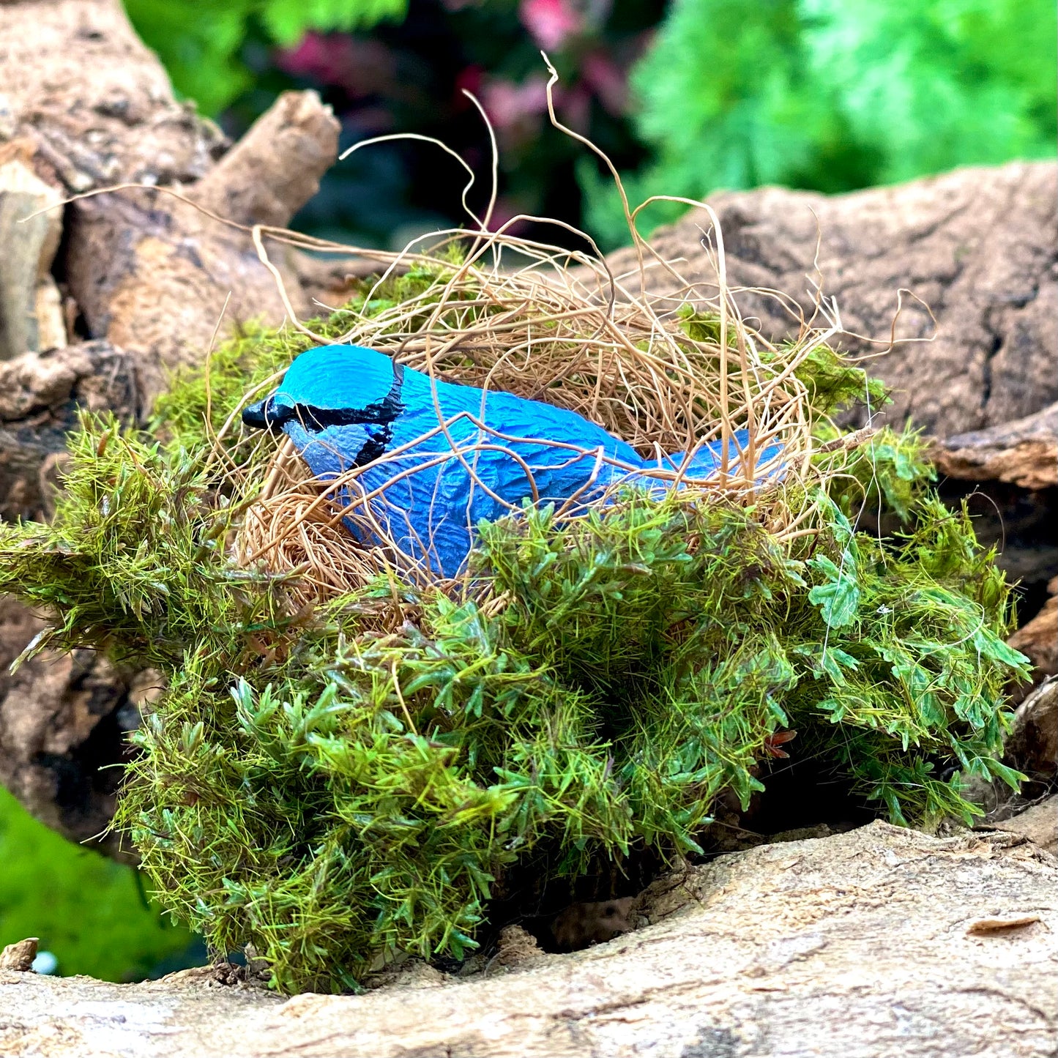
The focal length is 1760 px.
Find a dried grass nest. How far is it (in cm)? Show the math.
Pixel: (560, 365)
Opposite edges: (237, 471), (835, 328)
Size in the image = sqrt((835 - 237)^2 + (471 - 328)^2) = 615 px
Actual size: about 8.8 cm
Distance from the camera = focal length * actual size / size in the image = 1760 * 8.8 / 615 = 25.2 cm
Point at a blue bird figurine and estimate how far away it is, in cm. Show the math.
Pixel: (446, 451)
Opposite edges: (242, 417), (767, 459)
Size in the image = sqrt((767 - 242)^2 + (459 - 417)^2) = 527 px
Actual size: about 7.0 cm
Distance from the camera = focal length * actual size / size in the image = 1760 * 7.0 / 527 = 23.4 cm
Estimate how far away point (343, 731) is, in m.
0.203
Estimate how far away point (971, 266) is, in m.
0.328
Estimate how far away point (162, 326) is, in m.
0.306
